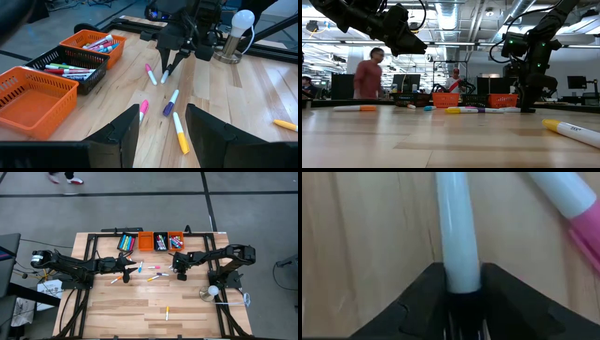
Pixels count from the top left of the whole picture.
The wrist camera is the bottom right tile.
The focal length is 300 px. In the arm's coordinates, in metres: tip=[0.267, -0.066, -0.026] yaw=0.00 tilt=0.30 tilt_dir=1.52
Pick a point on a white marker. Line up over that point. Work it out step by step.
White marker: pixel (451, 211)
Spot straight below the gripper: (462, 271)
Gap right in the picture ≈ -0.005 m
Gap up in the picture ≈ 0.022 m
Picture right, in the arm's axes = (cos(yaw), sin(yaw)) = (cos(0.00), sin(0.00)) = (1.000, 0.000)
Picture up, in the arm's axes = (-sin(yaw), cos(yaw)) = (0.000, 1.000)
Move = gap right × picture right + gap up × picture up = -0.005 × (1.000, 0.000) + 0.022 × (0.000, 1.000) = (-0.005, 0.022) m
Goal = tip + move = (0.267, -0.066) + (-0.005, 0.022) = (0.262, -0.044) m
Distance to move = √((-0.005)² + 0.022²) = 0.023 m
Lined up to begin with (within 0.02 m)? 0.023 ≥ 0.02, so no
